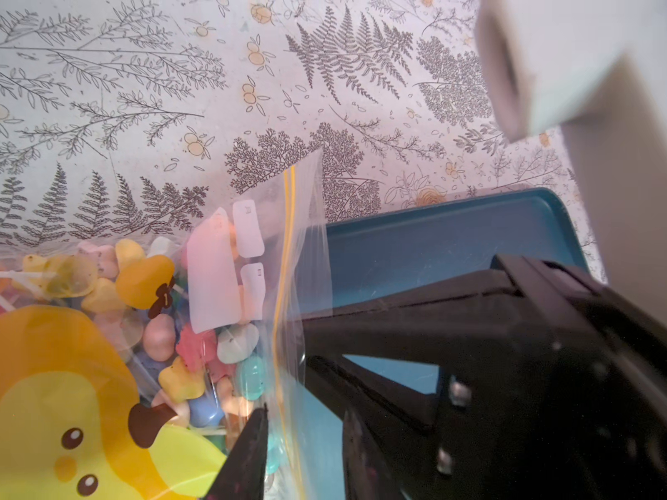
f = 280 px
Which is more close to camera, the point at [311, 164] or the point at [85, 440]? The point at [85, 440] is closest.
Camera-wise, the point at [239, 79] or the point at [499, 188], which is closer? The closer one is the point at [239, 79].
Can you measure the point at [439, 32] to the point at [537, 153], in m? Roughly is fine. Somewhere around 0.18 meters.
